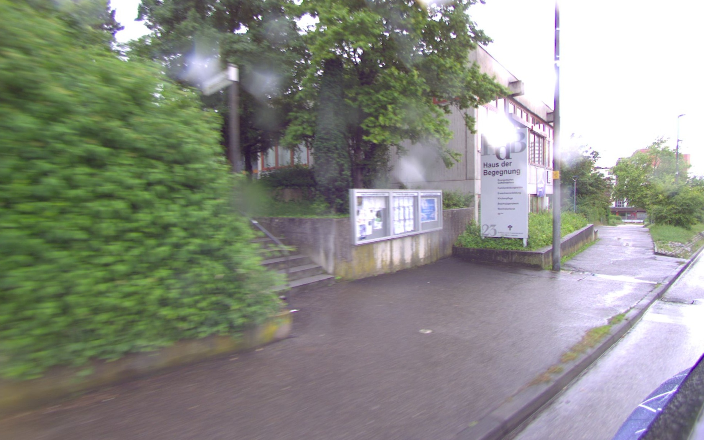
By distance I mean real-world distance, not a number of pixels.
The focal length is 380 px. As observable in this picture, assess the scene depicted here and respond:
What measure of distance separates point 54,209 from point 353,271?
17.4 feet

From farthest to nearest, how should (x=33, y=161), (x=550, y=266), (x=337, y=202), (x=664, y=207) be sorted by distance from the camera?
(x=664, y=207) → (x=550, y=266) → (x=337, y=202) → (x=33, y=161)

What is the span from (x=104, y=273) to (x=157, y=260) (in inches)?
15.5

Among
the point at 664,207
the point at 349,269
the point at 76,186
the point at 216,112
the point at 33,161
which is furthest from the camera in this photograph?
the point at 664,207

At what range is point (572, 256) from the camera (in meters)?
12.5

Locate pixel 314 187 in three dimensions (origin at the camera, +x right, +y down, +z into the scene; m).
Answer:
(-0.87, -0.73, 8.73)

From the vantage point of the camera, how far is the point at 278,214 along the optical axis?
905 cm

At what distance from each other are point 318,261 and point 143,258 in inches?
175

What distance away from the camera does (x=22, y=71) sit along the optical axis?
9.13ft

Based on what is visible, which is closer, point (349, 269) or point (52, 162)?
point (52, 162)

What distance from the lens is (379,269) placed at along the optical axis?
836cm

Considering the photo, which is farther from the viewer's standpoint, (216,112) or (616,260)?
(616,260)

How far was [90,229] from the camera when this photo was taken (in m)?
2.95

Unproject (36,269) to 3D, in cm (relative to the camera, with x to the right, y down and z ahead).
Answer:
(-223, 34, 266)

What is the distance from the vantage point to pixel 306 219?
301 inches

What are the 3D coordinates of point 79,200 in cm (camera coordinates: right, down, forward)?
(-215, -15, 298)

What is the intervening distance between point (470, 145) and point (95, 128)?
469 inches

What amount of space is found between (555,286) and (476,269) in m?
1.94

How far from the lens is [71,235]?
2.82 metres

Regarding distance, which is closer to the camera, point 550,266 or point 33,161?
point 33,161

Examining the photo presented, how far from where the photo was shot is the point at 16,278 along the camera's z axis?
8.42 feet

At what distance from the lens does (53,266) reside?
2723 mm

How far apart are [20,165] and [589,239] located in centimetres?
1956
